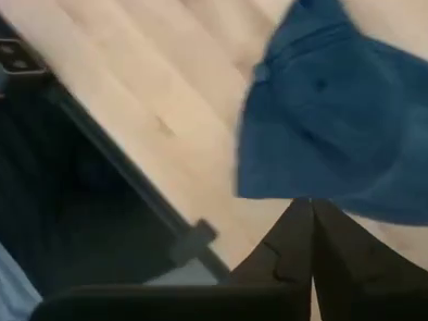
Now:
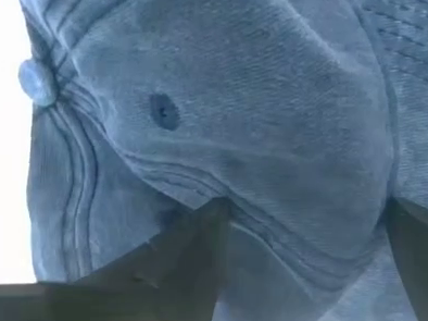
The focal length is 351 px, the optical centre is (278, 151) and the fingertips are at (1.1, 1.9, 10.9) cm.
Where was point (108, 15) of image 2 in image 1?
[312, 50]
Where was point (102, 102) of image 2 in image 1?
[295, 79]
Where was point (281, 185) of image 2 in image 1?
[356, 120]
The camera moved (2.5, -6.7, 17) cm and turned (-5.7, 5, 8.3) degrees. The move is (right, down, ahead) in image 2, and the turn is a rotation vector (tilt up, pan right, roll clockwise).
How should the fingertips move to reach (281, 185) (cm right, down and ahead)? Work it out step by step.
Same point in image 1: (356, 120)
Lens distortion: small
Corrected for the turn = (356, 120) rotated by (5.7, -5, -8.3) degrees = (318, 76)
Parallax in y = 76 - 185 = -109 px
Pixels from centre = 76 - 151 = -75 px
Depth = (focal length * move down - pixels from centre * move ahead) / parallax = (351 * (-6.7) - (-75) * 17) / (-109) = (-2351.7 - (-1275)) / (-109) = -1076.7 / (-109) = 9.9 cm
Right of the camera = (x - centre x) * depth / focal length = (281 - 278) * 9.9 / 351 = 0.1 cm
Down from the camera = (y - centre y) * depth / focal length = (185 - 151) * 9.9 / 351 = 1.0 cm
From the fingertips = (right, down, depth) - fingertips = (0.1, 1.0, 9.9) - (1.1, 1.9, 10.9) = (-1.0, -0.9, -1.0) cm
Is that point where the fingertips would close? maybe
